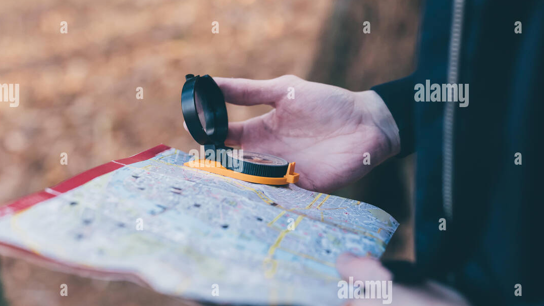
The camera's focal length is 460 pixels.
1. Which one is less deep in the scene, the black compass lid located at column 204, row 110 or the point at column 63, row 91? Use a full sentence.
Between the point at column 63, row 91 and the black compass lid located at column 204, row 110, the nearer to the camera turns out to be the black compass lid located at column 204, row 110.
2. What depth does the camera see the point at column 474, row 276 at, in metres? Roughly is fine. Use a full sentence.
From the viewpoint of this photo, the point at column 474, row 276 is 0.24 metres away.
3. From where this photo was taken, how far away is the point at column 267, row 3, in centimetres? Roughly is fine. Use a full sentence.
In camera coordinates, the point at column 267, row 3 has a depth of 55 centimetres.
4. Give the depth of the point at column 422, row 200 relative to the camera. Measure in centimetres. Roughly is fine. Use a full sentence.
The point at column 422, row 200 is at a depth of 27 centimetres.
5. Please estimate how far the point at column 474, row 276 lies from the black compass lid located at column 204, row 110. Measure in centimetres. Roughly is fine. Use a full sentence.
The Euclidean distance from the point at column 474, row 276 to the black compass lid located at column 204, row 110 measures 24 centimetres.
